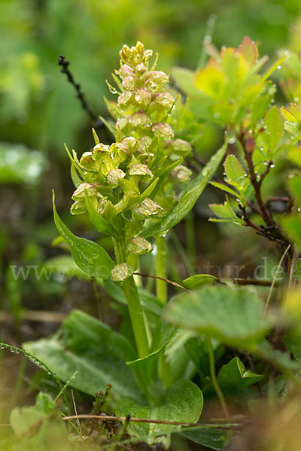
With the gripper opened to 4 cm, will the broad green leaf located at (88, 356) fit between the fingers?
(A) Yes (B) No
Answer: A
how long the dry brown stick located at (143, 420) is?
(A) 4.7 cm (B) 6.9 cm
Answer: A
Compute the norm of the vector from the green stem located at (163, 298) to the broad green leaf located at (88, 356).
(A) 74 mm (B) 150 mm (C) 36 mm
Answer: C
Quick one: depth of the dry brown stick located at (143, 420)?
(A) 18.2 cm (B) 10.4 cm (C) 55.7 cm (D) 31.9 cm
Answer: A
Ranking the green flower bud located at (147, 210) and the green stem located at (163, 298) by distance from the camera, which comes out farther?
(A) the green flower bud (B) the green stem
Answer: B
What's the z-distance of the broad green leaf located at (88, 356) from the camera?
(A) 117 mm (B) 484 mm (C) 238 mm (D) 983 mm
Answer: C
